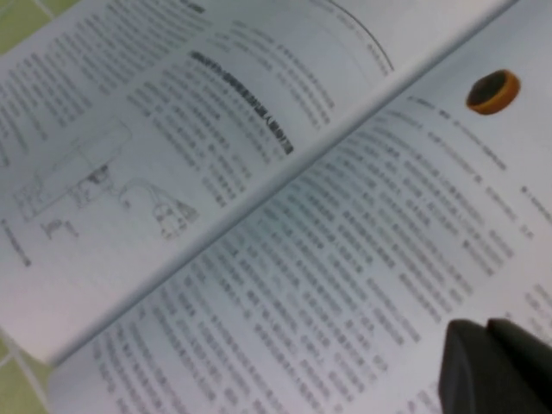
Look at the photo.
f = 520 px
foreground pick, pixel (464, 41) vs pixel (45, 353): pixel (45, 353)
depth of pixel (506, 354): 0.10 m
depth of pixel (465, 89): 0.25 m
